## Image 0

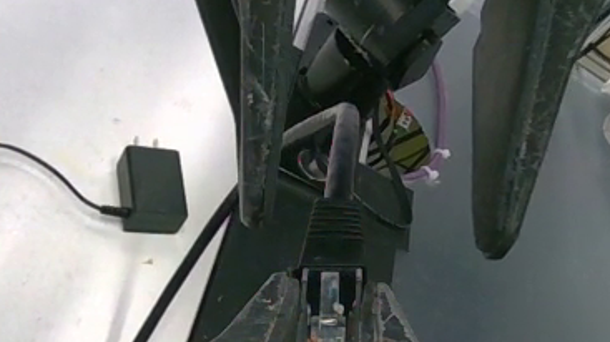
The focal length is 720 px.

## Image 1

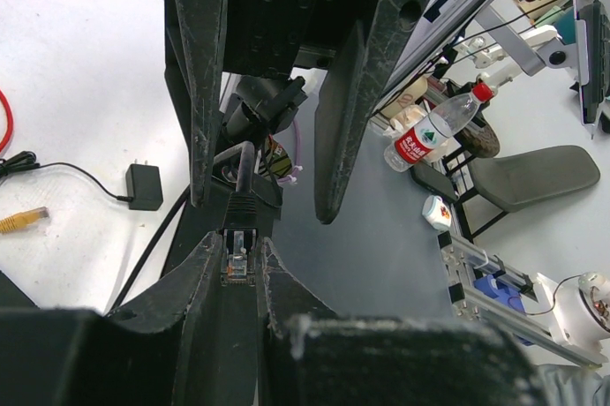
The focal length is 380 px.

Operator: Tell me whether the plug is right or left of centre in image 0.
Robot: Left
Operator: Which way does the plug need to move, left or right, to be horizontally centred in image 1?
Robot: Right
